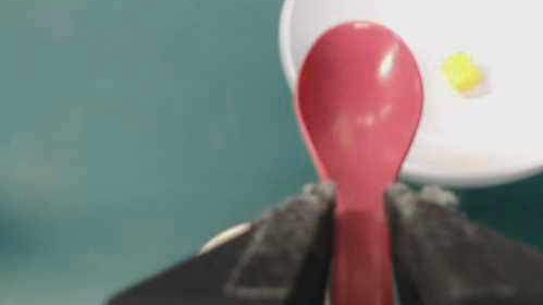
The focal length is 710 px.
the yellow block measured width: 0.6 in
